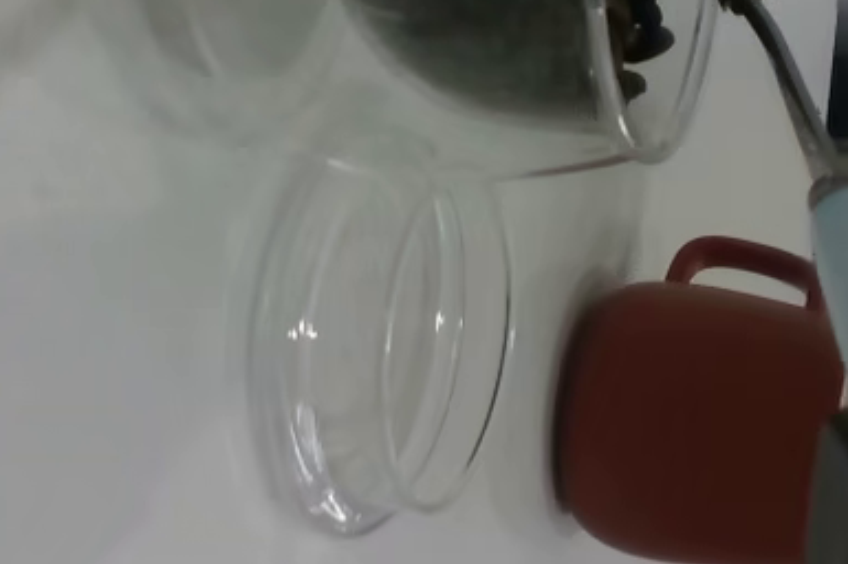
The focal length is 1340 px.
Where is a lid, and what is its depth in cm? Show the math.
Location: (377, 333)
Edge pixels: (376, 137), (376, 523)
Apparent span = 523 - 137 = 386 px
Physical span ~ 9.2 cm
Distance = focal length * physical span / apparent span = 1340 * 9.2 / 386 = 31.9 cm
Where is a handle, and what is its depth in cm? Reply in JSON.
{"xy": [710, 252], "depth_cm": 50.2}
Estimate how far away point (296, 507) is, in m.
0.280
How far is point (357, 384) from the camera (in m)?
0.299
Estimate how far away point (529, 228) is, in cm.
39.7
